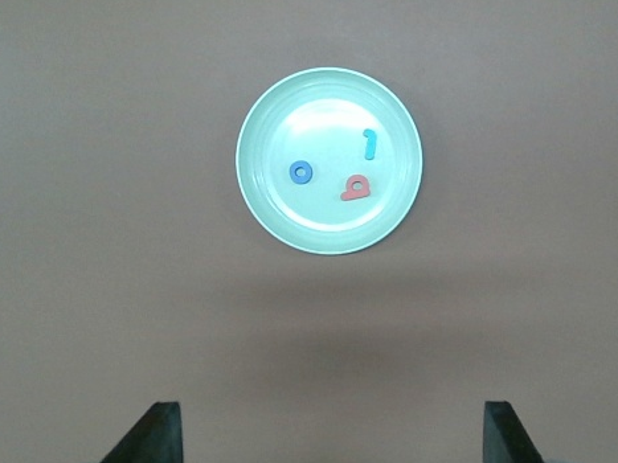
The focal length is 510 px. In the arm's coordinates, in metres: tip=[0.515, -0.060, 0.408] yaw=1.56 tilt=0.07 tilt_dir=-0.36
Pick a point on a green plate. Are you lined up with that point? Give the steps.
Green plate: at (270, 200)
Where the gripper would land: (366, 219)
Offset right in the picture ≈ -0.104 m
Offset up in the picture ≈ 0.024 m
Picture right, in the arm's axes = (cos(yaw), sin(yaw)) = (cos(1.56), sin(1.56)) = (0.011, 1.000)
Picture up, in the arm's axes = (-sin(yaw), cos(yaw)) = (-1.000, 0.011)
Move = offset right × picture right + offset up × picture up = -0.104 × (0.011, 1.000) + 0.024 × (-1.000, 0.011) = (-0.025, -0.104) m
Goal = tip + move = (0.515, -0.060) + (-0.025, -0.104) = (0.490, -0.164) m
Distance to move = √((-0.025)² + (-0.104)²) = 0.107 m
Lined up (within 0.02 m)? 0.107 ≥ 0.02, so no
